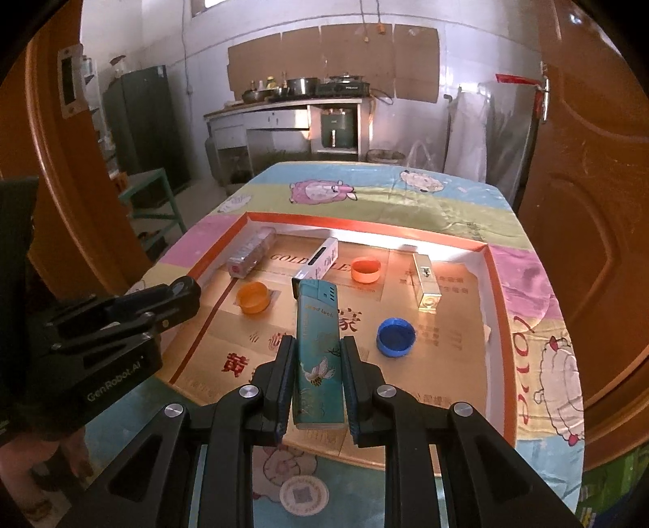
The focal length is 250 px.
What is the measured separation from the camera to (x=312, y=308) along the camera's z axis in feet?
0.437

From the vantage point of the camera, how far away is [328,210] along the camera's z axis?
363 mm

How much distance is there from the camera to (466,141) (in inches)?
38.71

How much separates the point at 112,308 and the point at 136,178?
161.8cm

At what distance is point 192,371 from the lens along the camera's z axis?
184 mm

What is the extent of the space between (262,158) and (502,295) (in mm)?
1966

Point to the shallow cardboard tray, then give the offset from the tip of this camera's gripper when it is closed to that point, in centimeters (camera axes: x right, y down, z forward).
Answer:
(492, 278), offset (16.9, -3.7, 7.5)

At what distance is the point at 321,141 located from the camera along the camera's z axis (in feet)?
5.070

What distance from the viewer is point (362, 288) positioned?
0.237m

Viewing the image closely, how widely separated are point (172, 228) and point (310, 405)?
1879 mm

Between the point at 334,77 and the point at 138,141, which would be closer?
the point at 334,77

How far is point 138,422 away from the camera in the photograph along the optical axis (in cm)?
14.5

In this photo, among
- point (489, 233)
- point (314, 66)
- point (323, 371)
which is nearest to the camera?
point (323, 371)

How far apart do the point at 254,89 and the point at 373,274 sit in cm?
229.6

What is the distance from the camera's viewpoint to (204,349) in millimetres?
200

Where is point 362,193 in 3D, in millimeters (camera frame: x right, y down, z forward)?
(71, -140, 396)

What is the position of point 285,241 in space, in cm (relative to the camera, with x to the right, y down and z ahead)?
(-4.2, -4.5, 30.4)

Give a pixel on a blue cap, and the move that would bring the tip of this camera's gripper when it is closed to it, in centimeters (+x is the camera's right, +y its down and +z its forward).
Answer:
[396,337], offset (5.8, 1.0, 5.5)

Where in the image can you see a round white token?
[304,494]

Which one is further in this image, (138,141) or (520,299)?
(138,141)

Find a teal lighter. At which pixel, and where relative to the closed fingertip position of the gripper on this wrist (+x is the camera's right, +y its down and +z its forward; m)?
(317, 349), offset (-0.002, -0.002, -0.013)

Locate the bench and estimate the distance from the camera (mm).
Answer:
[414, 191], 398 mm

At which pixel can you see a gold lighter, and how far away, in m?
(425, 280), 0.213 m
